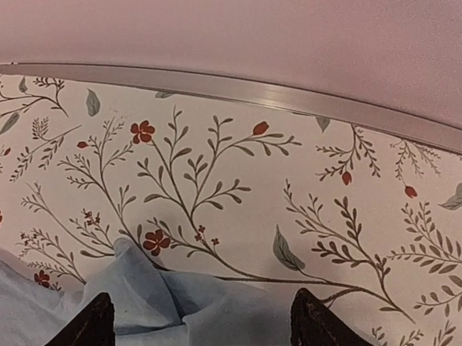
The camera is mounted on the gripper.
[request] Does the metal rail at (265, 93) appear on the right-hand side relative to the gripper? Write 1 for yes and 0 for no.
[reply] 1
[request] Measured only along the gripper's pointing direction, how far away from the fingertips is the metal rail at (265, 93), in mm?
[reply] 126 mm
